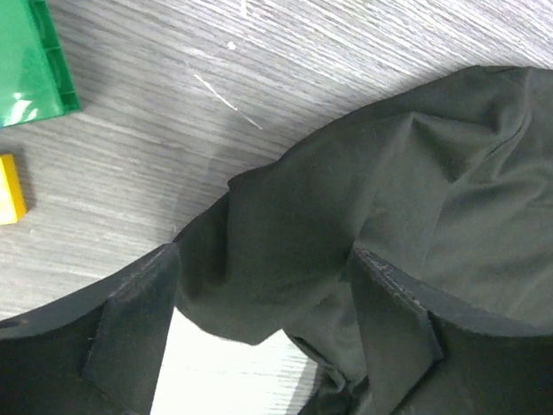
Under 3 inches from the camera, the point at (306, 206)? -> No.
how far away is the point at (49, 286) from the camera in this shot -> The depth is 6.4 inches.
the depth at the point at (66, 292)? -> Close to 6.5 inches.
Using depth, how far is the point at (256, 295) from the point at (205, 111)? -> Around 3.2 inches.
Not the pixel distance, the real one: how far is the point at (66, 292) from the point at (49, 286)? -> That's roughly 0.3 inches.
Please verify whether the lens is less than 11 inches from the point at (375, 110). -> Yes.
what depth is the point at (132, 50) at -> 5.9 inches, roughly.
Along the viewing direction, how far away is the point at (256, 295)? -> That's 5.9 inches.
